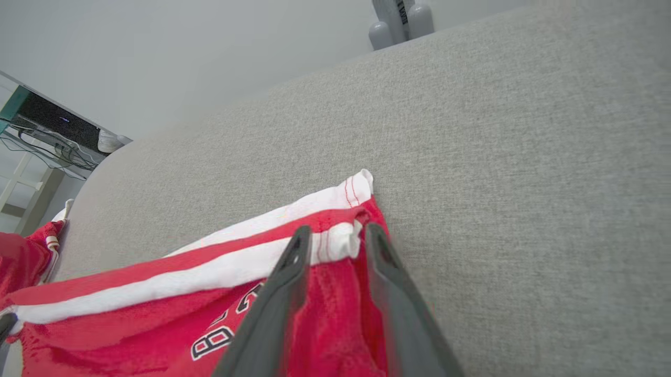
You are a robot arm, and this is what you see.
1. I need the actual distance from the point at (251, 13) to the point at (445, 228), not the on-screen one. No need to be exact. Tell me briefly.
The distance is about 40 cm.
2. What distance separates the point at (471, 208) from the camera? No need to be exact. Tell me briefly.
It's about 12 cm away.
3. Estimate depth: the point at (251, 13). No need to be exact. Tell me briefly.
Roughly 36 cm from the viewpoint.
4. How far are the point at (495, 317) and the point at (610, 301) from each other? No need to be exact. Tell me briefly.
It's about 4 cm.
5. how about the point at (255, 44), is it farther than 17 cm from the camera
yes
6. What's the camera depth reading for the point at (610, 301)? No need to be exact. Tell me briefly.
I'd estimate 8 cm.
